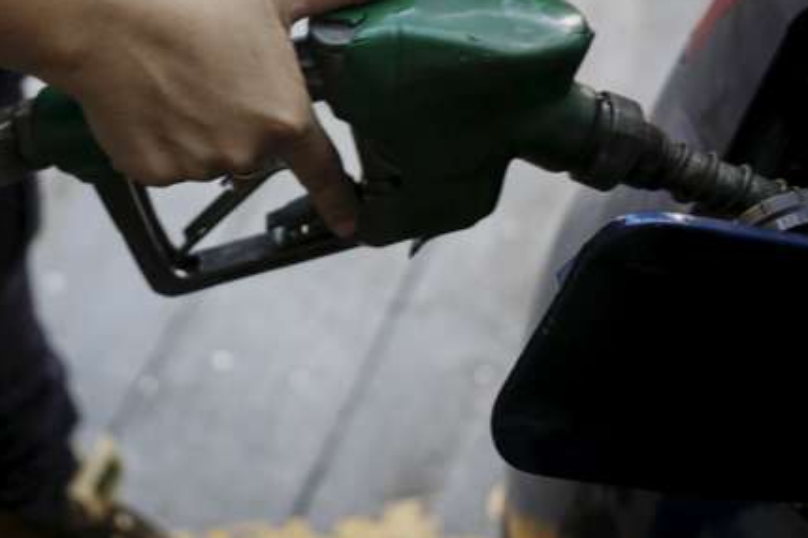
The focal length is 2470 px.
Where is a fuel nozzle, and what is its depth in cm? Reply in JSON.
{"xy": [419, 132], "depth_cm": 93.0}
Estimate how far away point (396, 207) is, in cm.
96.0
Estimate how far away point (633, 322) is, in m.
0.893
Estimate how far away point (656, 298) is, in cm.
88.3
